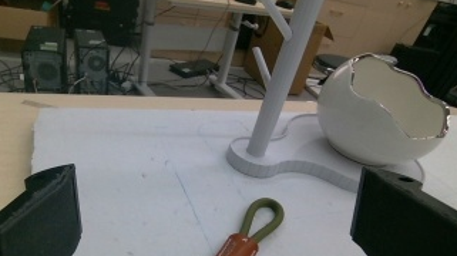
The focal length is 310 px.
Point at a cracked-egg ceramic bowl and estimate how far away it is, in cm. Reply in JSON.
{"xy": [383, 118], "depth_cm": 30.1}
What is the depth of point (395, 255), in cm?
8.0
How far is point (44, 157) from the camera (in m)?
0.287
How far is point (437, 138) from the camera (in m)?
0.309
